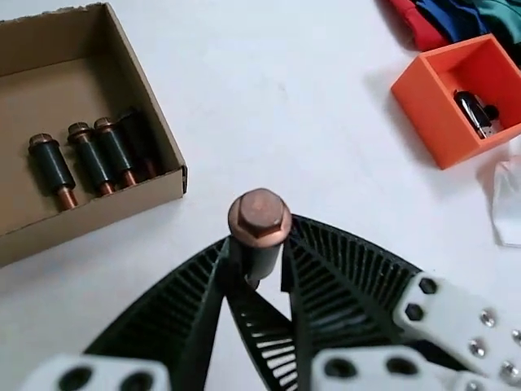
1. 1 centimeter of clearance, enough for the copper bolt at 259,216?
No.
